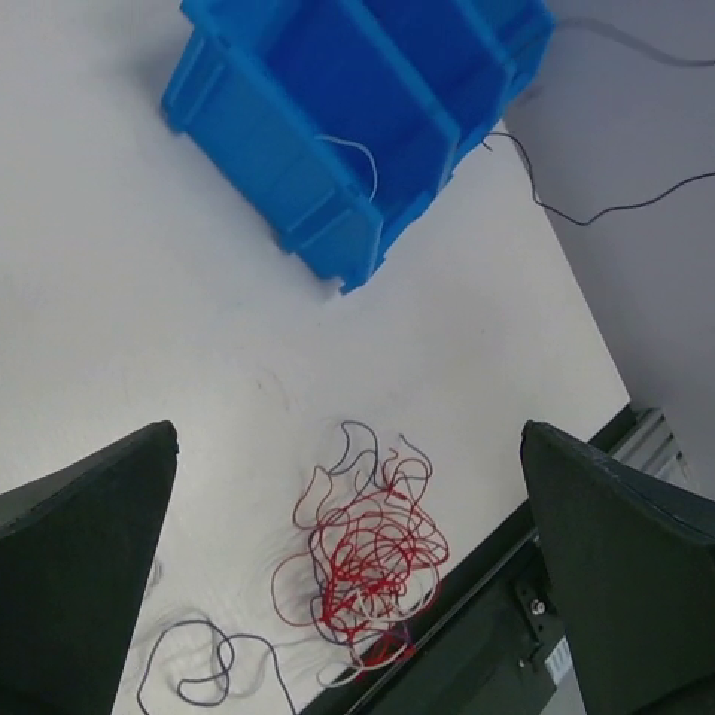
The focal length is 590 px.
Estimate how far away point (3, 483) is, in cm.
36.0
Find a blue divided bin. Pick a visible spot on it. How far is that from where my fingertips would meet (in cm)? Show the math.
Where the fingertips would meet: pixel (347, 434), depth ≈ 14.9 cm
Blue divided bin: pixel (249, 115), depth ≈ 43.7 cm
Ahead = object depth - fingertip depth = 43.7 - 14.9 = 28.8 cm
Right of the fingertips ≈ -7.7 cm
Down from the fingertips ≈ -20.6 cm
Straight-line distance = √(ahead² + right² + down²) = √(28.8² + (-7.7)² + (-20.6)²) = 36.2 cm
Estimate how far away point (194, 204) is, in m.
0.48
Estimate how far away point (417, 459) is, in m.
0.55
